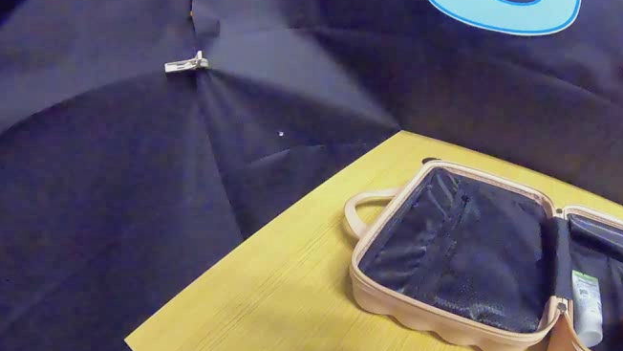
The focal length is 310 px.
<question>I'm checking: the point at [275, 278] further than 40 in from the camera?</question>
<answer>No.</answer>
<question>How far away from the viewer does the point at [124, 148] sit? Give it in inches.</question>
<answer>It's 21.4 in away.</answer>
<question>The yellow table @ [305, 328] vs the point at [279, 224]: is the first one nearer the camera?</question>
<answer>Yes.</answer>
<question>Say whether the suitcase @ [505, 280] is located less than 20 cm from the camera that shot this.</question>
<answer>No.</answer>
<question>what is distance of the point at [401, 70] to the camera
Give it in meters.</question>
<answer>0.631 m.</answer>
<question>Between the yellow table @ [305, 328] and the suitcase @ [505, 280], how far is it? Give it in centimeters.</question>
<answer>Close to 24.3 cm.</answer>
